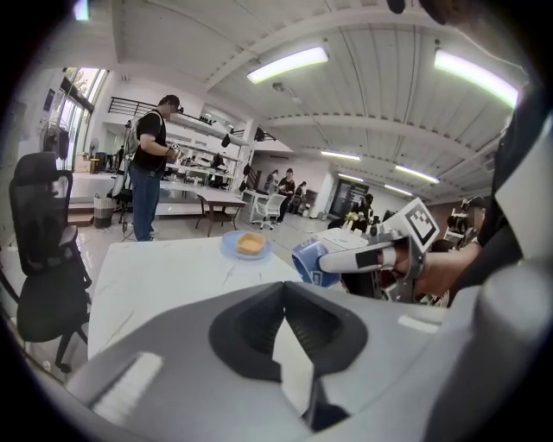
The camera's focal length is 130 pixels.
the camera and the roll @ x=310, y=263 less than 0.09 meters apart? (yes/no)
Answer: No
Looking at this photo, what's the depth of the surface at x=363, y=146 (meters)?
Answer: 2.9 meters
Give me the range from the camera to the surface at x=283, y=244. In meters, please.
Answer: 2.6 meters
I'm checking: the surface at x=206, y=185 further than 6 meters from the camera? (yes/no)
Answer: No
